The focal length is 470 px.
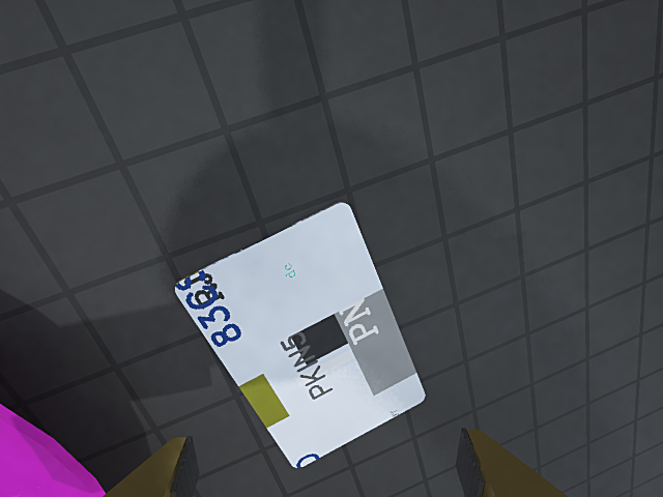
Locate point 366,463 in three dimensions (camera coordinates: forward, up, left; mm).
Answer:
(177, -82, -13)

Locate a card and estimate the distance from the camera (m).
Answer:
(307, 333), 0.145 m

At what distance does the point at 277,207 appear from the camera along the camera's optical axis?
12.7 cm

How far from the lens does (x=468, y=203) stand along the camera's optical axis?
14.4cm

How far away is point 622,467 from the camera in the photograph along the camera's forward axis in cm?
23.0

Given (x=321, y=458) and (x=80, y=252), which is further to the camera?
(x=321, y=458)

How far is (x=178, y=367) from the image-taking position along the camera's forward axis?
13.8 cm

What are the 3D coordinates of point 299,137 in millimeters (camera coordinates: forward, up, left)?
(121, 29, 8)

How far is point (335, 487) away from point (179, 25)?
162mm

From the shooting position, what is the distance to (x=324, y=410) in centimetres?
15.9

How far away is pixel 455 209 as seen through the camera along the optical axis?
5.65 inches

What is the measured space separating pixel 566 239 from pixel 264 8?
4.82 inches

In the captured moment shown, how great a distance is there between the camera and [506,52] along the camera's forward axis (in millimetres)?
128

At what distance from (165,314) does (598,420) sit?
193 mm

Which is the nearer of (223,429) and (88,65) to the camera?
(88,65)

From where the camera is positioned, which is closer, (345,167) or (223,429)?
(345,167)

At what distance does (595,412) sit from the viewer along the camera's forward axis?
206 millimetres
